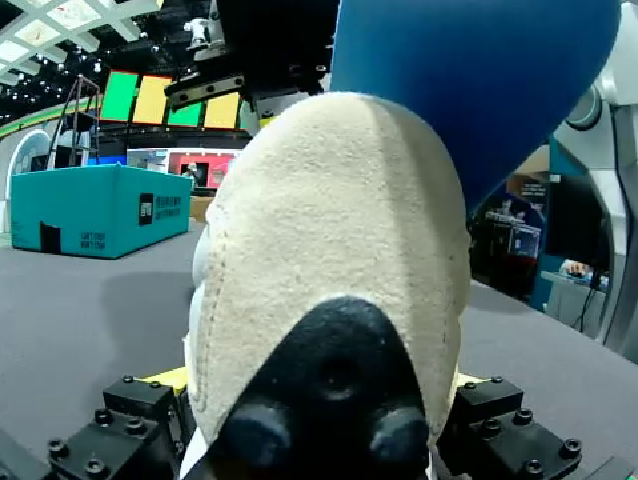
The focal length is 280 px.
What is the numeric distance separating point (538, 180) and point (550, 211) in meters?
3.364

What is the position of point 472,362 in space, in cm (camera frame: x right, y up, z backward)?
(11.5, -8.9, -17.5)

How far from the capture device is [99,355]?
126 millimetres

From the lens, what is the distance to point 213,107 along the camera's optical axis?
4.498m

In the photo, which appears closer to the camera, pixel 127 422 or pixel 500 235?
pixel 127 422

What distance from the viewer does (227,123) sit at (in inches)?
181.97

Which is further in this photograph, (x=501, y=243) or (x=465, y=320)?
(x=501, y=243)

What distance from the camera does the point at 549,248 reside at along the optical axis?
3.009ft

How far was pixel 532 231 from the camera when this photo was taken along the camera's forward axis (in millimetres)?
3415

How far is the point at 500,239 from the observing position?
374.9cm

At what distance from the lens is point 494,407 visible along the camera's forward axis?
5.7 cm

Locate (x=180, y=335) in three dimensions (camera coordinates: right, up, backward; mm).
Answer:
(-100, -66, -177)

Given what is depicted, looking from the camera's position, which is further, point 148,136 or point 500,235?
point 148,136

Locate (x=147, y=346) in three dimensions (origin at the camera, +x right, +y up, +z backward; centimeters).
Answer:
(-11.5, -6.7, -15.3)

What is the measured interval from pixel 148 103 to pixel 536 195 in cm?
689.0

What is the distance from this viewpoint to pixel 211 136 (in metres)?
4.644

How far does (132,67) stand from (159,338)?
19.679ft

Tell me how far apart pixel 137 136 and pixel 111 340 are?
5.751 m

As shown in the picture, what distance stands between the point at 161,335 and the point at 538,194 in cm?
465.0

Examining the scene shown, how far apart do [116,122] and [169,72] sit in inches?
54.93

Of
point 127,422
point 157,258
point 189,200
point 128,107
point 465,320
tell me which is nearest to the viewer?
point 127,422

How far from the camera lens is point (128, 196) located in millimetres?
364

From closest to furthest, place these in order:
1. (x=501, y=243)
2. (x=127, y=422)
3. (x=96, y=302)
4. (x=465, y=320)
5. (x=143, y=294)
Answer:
(x=127, y=422)
(x=96, y=302)
(x=143, y=294)
(x=465, y=320)
(x=501, y=243)
